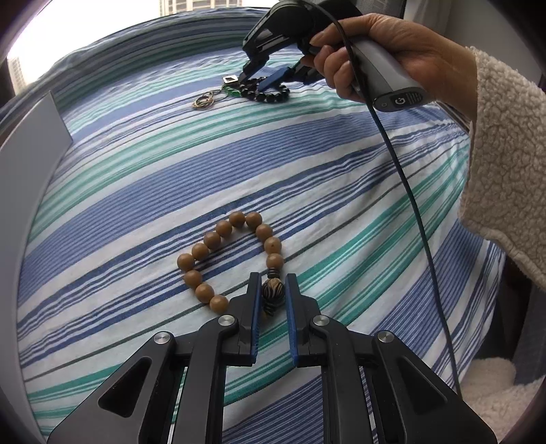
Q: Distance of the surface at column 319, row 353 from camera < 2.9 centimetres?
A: Nope.
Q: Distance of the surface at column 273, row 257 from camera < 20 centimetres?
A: Yep.
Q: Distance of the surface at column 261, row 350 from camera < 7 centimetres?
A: Nope.
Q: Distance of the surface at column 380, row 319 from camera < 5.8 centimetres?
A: Nope.
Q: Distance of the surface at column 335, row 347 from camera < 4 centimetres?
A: Nope.
